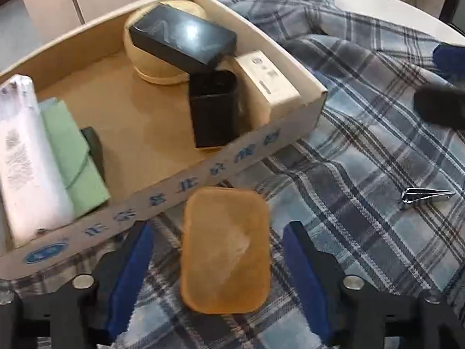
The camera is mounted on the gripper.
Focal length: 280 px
<question>If the green pouch started tipping sideways toward the black cup, which side of the green pouch, left or right as the camera sees it, would need a brace?</question>
<answer>Right.</answer>
<question>Panning which way, left or right, would be a mistake if you want the green pouch centred in the shot?</question>
<answer>Right.</answer>
